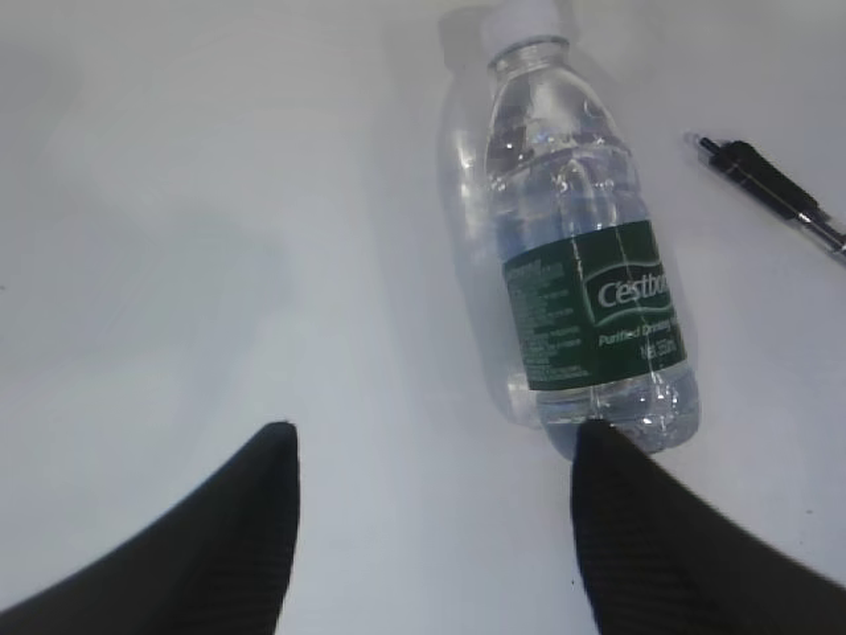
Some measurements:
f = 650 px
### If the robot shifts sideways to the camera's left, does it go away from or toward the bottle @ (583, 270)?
Away from.

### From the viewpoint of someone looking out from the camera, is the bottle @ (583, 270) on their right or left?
Right.

